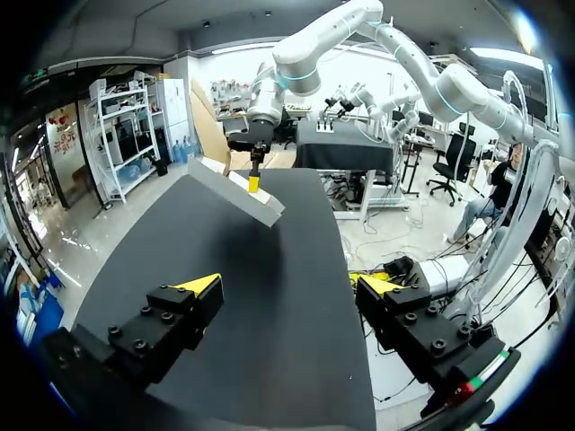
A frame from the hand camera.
Of the surface at (247, 68) and the surface at (392, 158), which has the smaller depth?
Answer:
the surface at (392, 158)
Camera-to-surface at (157, 280) range in metres?
Answer:
0.34 m
How far away from the viewer does the surface at (171, 137) sit in metres?
Answer:
3.25 m
Roughly how far is the surface at (328, 161) from the surface at (247, 68) in the actual scene in metres?
Answer:
4.35 m
How far does the surface at (183, 151) lie from the point of view of this shot in metres?
Answer:
3.30 m
Estimate the camera's range to the surface at (451, 215). (in metres)
Answer:
1.81 m
What's the camera depth reading for the surface at (328, 161) in metres?
Answer:
1.31 m
Calculate the distance from the surface at (392, 158) to the surface at (171, 137). (in metres)
Answer:
4.02 m
